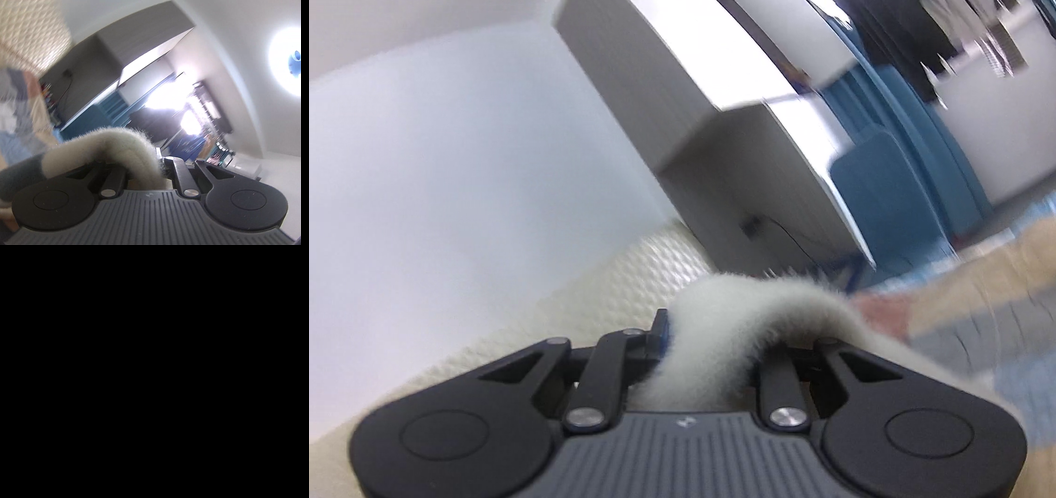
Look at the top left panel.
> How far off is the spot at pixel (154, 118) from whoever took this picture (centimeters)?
161.9 cm.
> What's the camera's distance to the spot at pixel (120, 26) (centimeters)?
114.4 cm.
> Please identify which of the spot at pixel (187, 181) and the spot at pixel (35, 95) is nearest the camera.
The spot at pixel (187, 181).
